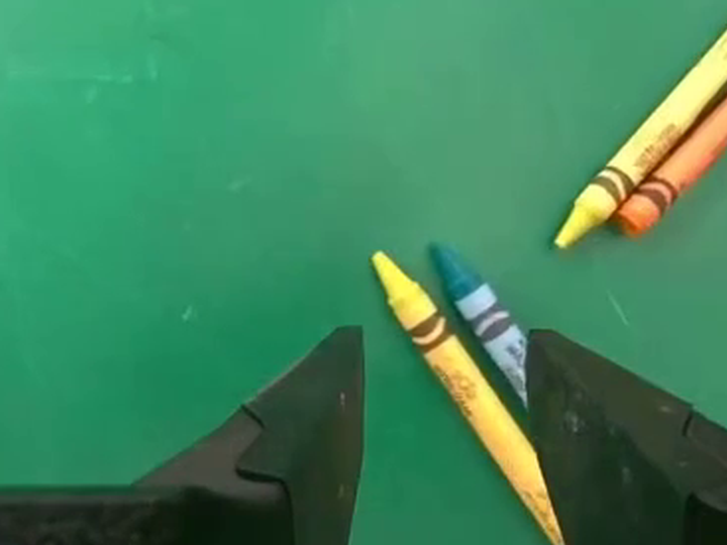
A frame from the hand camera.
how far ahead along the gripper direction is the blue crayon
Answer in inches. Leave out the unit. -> 1.5
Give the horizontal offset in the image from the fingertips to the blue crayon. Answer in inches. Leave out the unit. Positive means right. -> +0.3
